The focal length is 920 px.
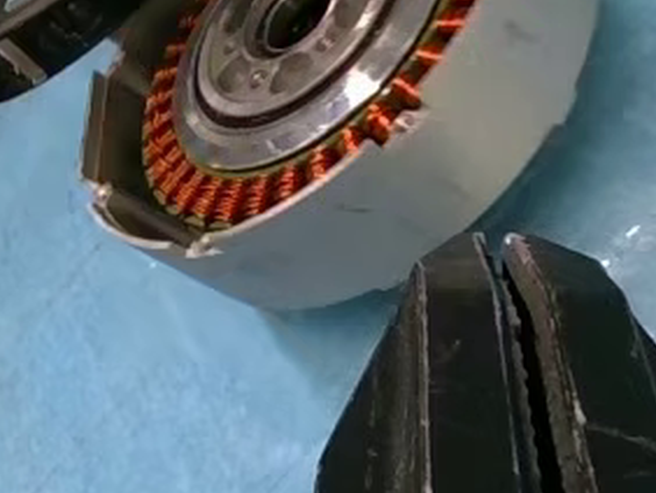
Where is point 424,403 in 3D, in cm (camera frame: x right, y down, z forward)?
(0.7, 1.1, 6.7)

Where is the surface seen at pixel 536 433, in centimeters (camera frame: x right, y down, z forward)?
(1.5, 1.4, 6.7)

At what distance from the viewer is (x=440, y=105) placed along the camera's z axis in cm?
12.0

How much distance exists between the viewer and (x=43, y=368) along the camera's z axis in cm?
19.9

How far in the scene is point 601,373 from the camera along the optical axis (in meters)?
0.070

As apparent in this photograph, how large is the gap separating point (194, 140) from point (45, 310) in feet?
0.254

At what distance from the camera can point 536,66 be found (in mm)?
125

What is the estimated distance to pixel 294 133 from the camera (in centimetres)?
13.3

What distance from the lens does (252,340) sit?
167 millimetres

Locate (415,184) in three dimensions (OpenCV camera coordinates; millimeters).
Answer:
(12, -8, 125)

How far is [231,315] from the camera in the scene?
0.172 m

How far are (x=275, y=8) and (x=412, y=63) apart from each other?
3.4cm

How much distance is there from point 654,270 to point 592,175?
1.9cm

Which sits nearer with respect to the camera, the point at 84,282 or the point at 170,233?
the point at 170,233

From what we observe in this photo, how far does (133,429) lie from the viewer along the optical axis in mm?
177

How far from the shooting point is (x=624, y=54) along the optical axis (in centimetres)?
14.4

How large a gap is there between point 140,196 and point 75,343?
54 mm

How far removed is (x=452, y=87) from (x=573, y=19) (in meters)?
0.024
